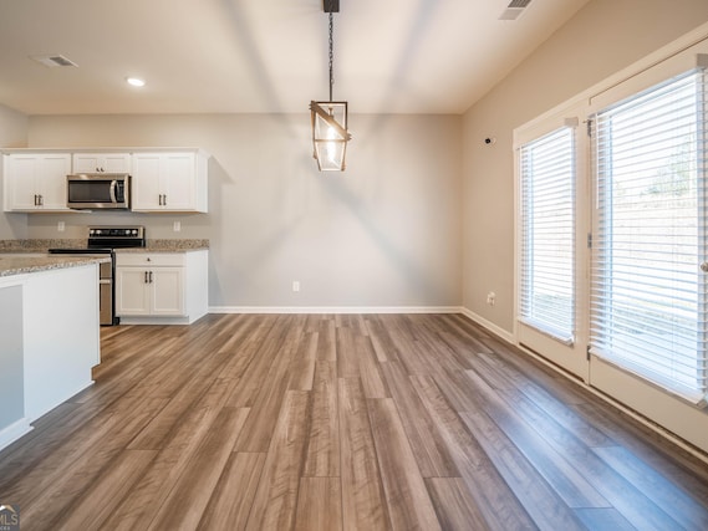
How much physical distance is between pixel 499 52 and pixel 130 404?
400 centimetres

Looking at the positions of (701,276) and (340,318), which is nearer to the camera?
(701,276)

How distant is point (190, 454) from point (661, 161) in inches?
109

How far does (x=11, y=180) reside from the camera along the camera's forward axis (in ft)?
13.1

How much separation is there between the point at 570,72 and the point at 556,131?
411 mm

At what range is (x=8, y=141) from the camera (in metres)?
4.06

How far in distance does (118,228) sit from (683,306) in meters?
5.42

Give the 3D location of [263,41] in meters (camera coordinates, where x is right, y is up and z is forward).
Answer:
(-0.79, 1.94, 2.81)

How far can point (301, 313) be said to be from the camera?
448cm

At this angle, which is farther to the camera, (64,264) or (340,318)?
(340,318)

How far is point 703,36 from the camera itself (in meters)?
1.63

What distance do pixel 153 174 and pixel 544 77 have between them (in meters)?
4.31

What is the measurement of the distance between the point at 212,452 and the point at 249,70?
11.1 ft

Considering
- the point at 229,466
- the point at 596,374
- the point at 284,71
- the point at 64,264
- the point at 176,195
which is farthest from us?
the point at 176,195

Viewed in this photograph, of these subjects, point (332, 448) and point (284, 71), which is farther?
point (284, 71)

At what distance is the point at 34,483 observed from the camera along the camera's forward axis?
128 cm

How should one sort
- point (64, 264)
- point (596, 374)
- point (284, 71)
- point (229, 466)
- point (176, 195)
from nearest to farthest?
point (229, 466) < point (64, 264) < point (596, 374) < point (284, 71) < point (176, 195)

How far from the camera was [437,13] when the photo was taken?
2518 mm

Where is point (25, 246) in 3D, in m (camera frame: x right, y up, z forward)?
(-4.41, 0.25, 4.20)

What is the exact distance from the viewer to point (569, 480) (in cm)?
141

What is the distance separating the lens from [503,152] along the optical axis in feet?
11.5

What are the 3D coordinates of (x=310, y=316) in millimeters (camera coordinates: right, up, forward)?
(-591, -678, 4359)

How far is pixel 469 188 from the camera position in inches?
172
